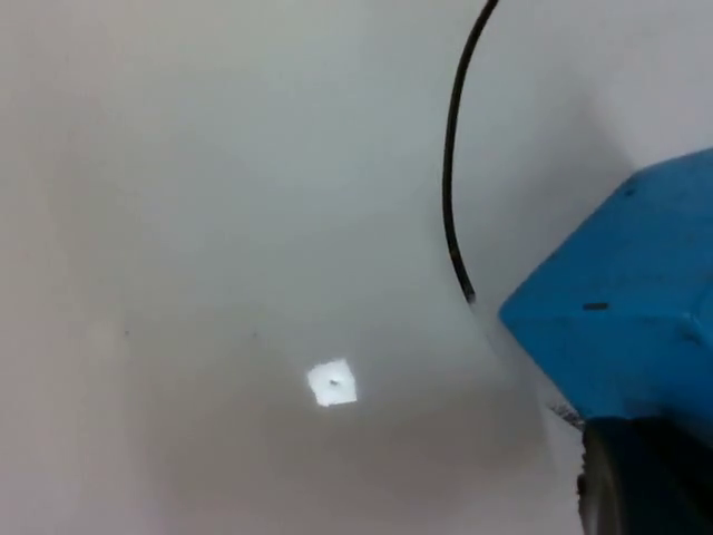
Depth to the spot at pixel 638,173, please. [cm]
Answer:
15.2 centimetres
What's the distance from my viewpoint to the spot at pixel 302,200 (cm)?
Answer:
13.3 centimetres
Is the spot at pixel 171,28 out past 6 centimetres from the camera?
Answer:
yes
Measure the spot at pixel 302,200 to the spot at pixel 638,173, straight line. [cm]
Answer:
7.6 centimetres
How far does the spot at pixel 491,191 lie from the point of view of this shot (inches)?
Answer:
5.7 inches
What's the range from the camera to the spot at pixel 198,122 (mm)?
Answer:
128 millimetres
